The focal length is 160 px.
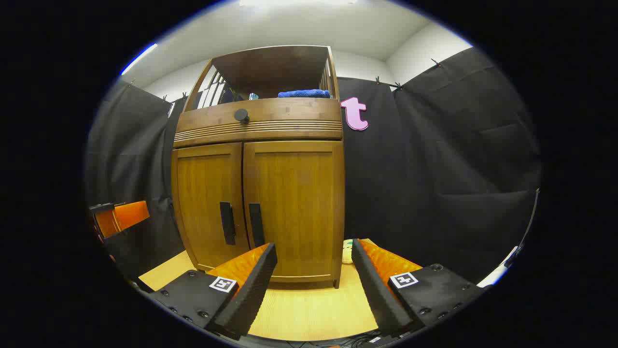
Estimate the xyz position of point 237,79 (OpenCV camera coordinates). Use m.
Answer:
(-0.438, -0.671, 0.674)

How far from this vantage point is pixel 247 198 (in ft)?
1.355

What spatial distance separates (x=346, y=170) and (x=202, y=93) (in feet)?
3.416

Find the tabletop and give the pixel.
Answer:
[314,309]

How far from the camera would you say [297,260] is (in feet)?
1.427

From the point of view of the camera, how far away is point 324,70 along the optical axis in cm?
67.4

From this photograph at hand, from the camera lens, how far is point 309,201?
16.83 inches

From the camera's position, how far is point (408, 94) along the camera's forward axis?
0.968 meters

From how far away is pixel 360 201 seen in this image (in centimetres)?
108.0

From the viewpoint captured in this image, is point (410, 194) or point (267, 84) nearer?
point (267, 84)

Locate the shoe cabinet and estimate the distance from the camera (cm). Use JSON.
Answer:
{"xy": [260, 183], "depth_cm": 41.5}

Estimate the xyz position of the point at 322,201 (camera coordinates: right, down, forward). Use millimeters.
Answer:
(36, 77, 430)

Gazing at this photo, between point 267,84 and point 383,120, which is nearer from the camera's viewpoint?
point 267,84

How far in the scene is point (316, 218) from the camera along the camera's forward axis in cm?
43.1

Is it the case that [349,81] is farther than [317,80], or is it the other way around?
[349,81]

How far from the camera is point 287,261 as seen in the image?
1.419 feet

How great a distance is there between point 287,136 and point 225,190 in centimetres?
25.9

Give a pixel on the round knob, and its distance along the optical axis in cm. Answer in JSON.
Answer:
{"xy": [241, 115], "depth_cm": 37.7}

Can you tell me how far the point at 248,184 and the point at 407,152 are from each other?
3.890 ft

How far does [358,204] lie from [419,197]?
1.561ft

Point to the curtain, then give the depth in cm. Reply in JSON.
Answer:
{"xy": [434, 169], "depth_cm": 78.7}
